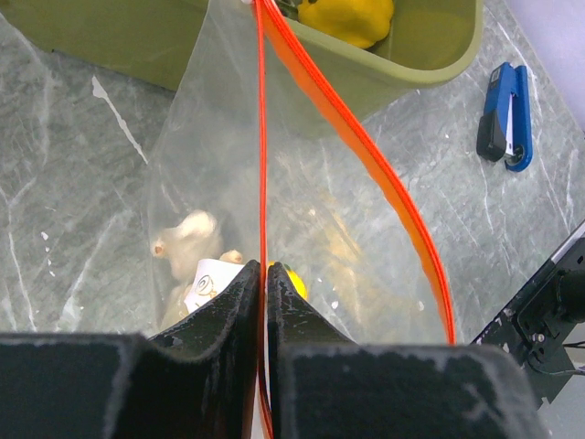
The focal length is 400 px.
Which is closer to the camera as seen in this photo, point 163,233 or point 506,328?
point 163,233

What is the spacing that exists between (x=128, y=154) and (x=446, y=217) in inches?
14.04

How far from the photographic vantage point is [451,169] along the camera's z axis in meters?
0.493

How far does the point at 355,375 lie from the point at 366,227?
0.400 m

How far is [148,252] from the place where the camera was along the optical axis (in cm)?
33.2

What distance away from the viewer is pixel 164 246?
334 millimetres

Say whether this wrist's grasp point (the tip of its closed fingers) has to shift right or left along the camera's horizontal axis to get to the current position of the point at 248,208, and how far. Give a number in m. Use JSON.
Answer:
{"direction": "left", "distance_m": 0.032}

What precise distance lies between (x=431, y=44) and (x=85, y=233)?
0.331m

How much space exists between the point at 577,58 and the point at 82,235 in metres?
0.736

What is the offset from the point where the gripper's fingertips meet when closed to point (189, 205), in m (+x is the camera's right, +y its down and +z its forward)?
(-0.082, -0.031, 0.205)

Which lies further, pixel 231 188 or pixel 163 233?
pixel 231 188

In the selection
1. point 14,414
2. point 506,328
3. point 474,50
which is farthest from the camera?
point 506,328

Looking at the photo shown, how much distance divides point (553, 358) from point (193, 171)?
47.8cm

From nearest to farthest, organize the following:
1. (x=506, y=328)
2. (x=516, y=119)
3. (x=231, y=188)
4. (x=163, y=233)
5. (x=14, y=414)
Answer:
(x=14, y=414) < (x=163, y=233) < (x=231, y=188) < (x=506, y=328) < (x=516, y=119)

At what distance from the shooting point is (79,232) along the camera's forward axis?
315 mm

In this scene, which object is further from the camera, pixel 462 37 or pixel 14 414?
pixel 462 37

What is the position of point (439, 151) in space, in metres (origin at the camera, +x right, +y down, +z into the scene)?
(0.180, -0.084, 0.491)

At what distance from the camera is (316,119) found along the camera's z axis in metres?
0.399

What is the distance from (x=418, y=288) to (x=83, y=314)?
1.083ft

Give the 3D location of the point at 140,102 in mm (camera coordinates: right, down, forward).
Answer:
(-140, -107, 356)

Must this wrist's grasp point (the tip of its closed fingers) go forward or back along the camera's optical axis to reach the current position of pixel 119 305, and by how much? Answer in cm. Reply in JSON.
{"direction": "forward", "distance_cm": 16.6}

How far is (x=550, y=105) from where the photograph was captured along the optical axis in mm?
603

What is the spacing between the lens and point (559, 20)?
615 mm

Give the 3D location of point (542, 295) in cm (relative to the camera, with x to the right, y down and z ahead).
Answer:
(31.1, 9.5, 49.7)

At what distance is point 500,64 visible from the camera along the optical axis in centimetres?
57.6

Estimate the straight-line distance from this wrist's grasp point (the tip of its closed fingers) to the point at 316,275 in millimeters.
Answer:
247

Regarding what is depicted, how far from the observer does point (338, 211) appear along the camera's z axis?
16.38 inches
